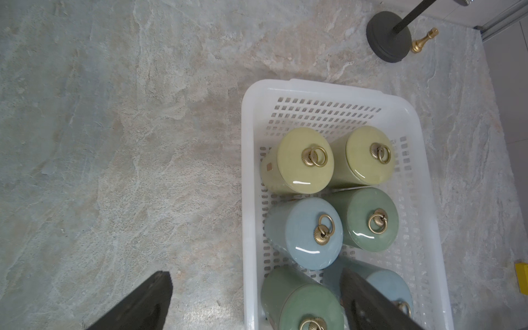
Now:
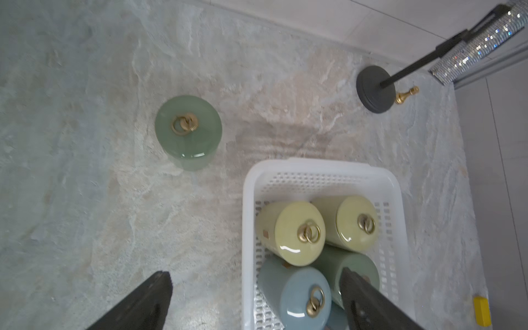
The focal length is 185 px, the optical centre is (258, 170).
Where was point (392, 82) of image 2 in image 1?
[405, 25]
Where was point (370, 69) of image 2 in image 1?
[381, 15]
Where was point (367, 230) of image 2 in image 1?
[382, 160]
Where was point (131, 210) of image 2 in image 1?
[135, 151]
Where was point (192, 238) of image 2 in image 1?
[196, 180]
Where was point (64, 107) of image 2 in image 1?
[70, 53]
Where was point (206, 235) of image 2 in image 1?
[210, 179]
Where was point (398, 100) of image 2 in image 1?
[414, 48]
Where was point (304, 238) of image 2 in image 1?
[310, 162]
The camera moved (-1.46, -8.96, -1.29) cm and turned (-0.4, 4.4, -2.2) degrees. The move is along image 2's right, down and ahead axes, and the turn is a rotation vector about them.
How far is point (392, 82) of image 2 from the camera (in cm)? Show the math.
In image 1: (405, 25)
Lens distortion: small, but non-square pixels can throw off triangulation
Depth by eye: about 42.0 cm
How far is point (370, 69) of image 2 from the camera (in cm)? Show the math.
In image 1: (381, 15)
Lens distortion: small, but non-square pixels can throw off triangulation
Depth by eye: about 44.3 cm
